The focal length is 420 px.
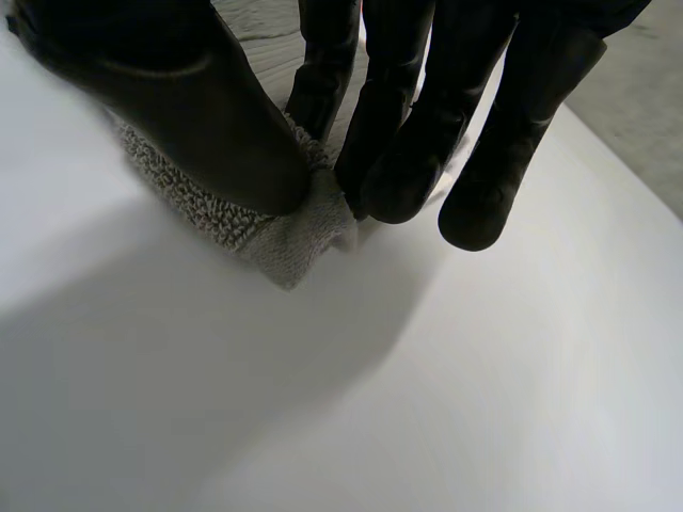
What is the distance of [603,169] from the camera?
49.6 cm

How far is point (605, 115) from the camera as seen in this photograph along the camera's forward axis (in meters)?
0.537

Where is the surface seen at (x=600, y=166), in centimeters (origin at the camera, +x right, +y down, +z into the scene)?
(31.1, -10.2, 49.4)

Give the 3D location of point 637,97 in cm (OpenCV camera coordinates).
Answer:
(36.9, -19.1, 51.2)

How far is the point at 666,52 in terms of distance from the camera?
48.1cm

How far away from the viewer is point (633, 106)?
0.517m

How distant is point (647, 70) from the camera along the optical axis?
496 mm

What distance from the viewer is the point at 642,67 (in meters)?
0.497

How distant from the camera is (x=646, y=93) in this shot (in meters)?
0.505

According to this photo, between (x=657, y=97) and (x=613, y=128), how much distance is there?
0.178 ft

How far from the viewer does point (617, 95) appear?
52.1 centimetres

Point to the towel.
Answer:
(288, 229)
